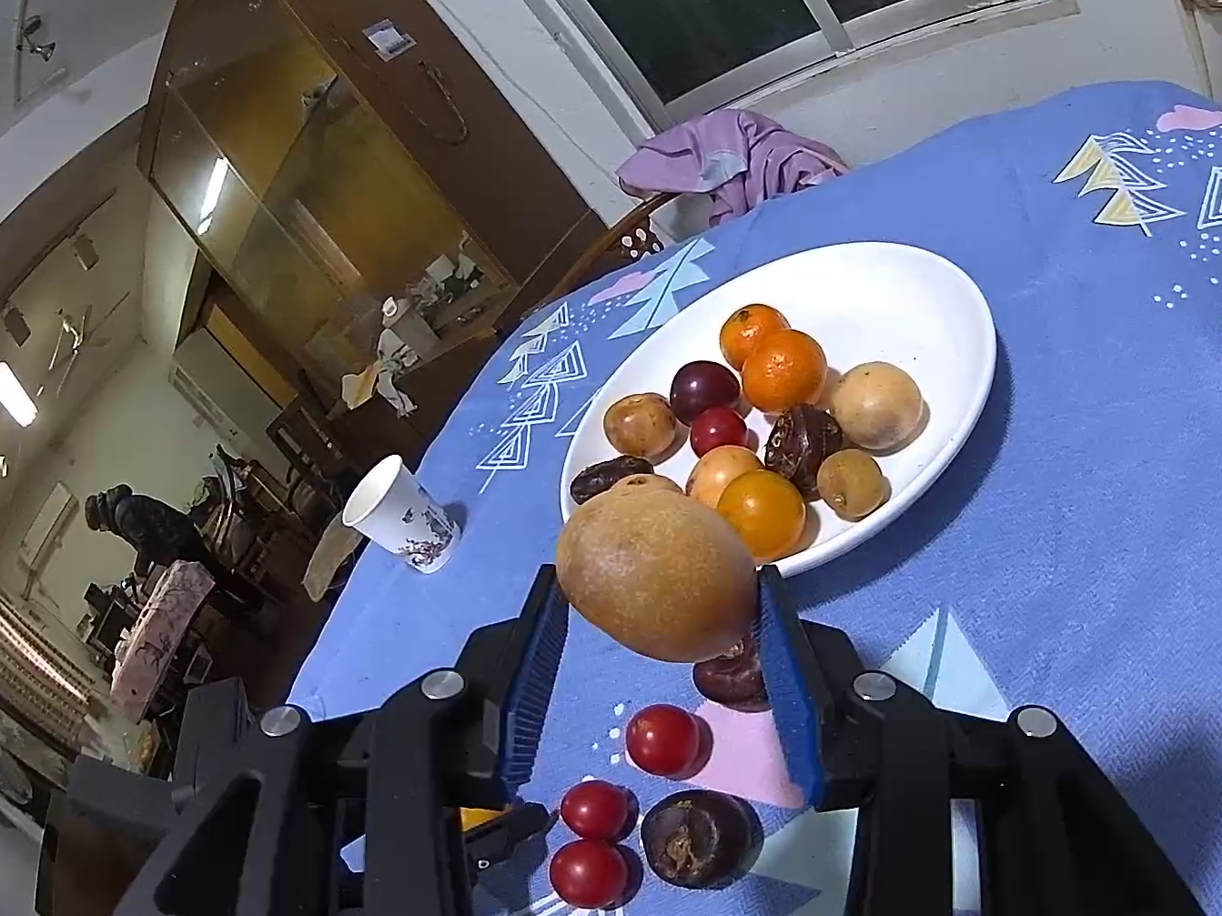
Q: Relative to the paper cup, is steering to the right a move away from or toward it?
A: away from
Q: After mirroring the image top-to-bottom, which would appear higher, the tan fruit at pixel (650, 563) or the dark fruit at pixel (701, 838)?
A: the dark fruit
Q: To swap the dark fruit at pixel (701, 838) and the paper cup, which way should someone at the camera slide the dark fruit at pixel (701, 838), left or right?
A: left
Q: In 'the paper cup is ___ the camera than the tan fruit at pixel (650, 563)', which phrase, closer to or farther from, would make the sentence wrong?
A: closer to
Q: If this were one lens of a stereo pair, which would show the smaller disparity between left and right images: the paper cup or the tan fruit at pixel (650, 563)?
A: the paper cup
